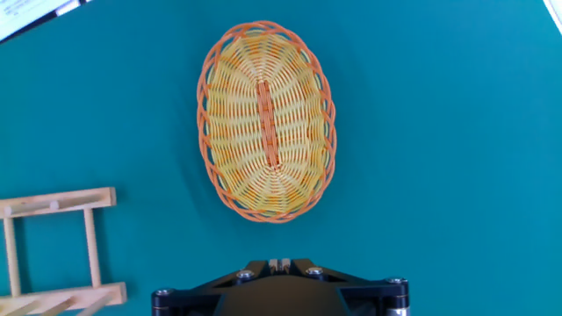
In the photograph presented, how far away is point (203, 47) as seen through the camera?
0.472 m

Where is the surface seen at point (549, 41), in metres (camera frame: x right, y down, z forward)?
(0.312, -0.144, 0.466)

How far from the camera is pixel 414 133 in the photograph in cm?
46.6

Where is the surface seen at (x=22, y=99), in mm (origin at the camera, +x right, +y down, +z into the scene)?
(-313, -76, 474)

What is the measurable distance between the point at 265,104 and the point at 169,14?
0.521 feet

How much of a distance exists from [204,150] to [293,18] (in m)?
0.190

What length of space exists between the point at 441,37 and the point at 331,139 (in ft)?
0.604

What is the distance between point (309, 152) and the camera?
1.486 ft

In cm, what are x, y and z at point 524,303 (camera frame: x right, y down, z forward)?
(27.9, 16.2, 46.0)

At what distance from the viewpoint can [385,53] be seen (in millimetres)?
469

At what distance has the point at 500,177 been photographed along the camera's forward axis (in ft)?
1.521

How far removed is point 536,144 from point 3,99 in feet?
2.076

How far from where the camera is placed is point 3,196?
18.59 inches

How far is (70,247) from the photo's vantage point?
469 mm

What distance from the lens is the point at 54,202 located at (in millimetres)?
366

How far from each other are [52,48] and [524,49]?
559 millimetres

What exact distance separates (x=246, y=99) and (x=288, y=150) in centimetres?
7.7

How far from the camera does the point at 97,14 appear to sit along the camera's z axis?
47.5 cm
